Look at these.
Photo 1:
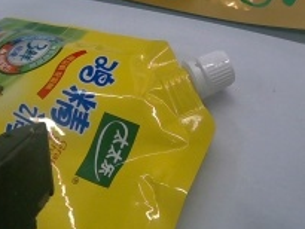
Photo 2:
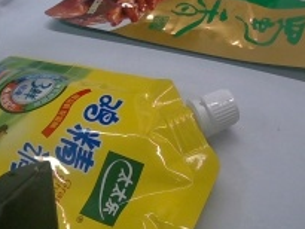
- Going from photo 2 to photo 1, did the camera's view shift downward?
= yes
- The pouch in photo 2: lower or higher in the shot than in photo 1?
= lower
